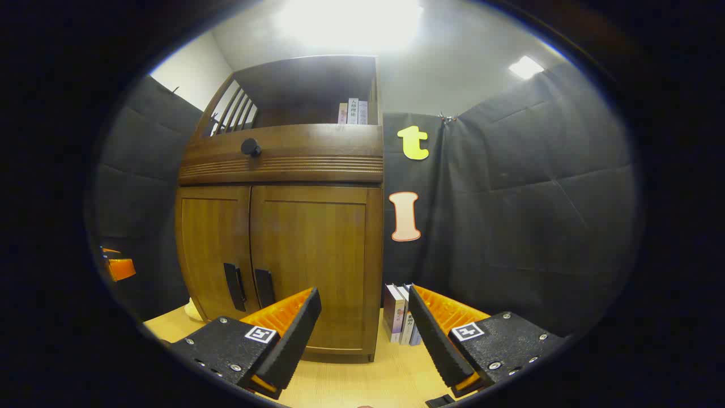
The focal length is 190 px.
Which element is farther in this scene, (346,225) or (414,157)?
(414,157)

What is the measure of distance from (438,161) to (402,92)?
717 millimetres

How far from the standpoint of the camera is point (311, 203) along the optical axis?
37.0 centimetres

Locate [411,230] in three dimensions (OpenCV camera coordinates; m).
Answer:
(0.313, 0.163, 1.152)

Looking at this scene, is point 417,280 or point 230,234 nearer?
point 230,234

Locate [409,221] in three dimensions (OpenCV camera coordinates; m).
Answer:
(0.298, 0.100, 1.161)

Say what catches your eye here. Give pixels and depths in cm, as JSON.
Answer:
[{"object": "door handles", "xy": [235, 287], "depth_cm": 36.0}]

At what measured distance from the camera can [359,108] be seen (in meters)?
0.589

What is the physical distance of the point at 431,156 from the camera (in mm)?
1152

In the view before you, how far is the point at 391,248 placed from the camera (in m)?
1.168

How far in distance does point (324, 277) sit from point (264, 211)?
217 millimetres

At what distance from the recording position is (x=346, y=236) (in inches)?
14.78

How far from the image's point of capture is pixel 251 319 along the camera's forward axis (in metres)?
0.075

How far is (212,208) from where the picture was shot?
36.6 centimetres

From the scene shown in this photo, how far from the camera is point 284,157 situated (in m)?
0.358

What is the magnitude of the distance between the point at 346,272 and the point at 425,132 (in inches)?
48.07

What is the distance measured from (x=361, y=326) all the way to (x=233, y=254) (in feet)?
1.312
